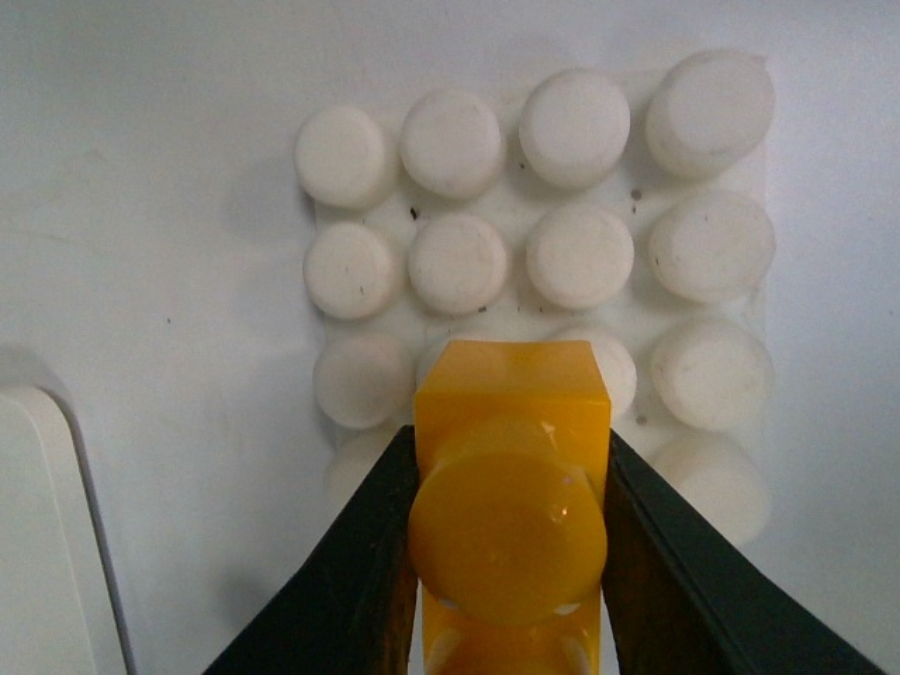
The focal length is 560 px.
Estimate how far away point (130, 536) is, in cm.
22.1
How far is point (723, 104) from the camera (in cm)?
12.0
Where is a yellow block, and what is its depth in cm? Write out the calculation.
Location: (508, 535)
Edges: (414, 504), (601, 510)
Apparent span = √((601 − 414)² + (510 − 504)²) = 187 px
Real span ≈ 2.5 cm
Distance from the camera = focal length × real span / apparent span = 560 × 2.5 / 187 = 7.5 cm
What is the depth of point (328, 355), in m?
0.154
